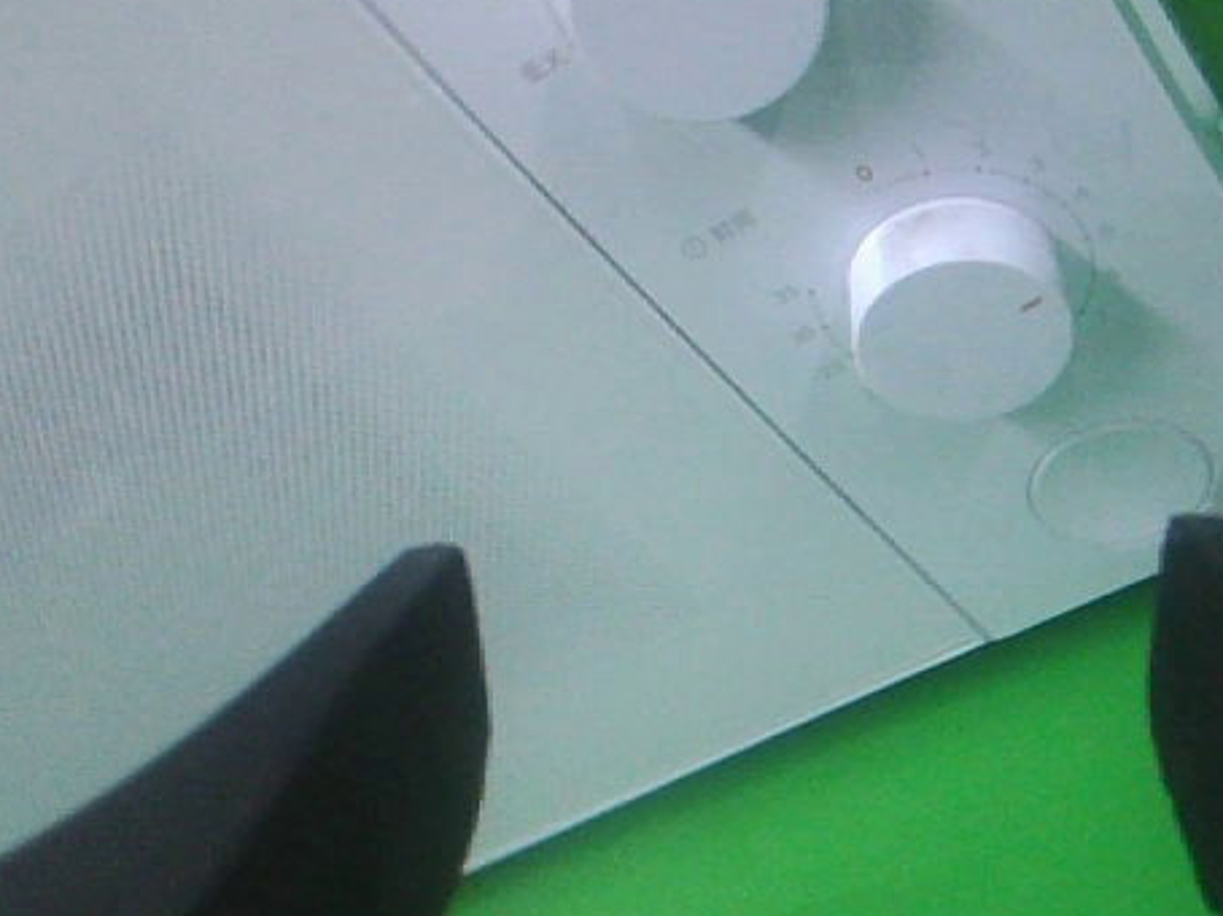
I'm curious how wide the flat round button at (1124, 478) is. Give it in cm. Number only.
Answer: 3.5
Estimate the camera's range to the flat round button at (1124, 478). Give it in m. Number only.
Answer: 0.258
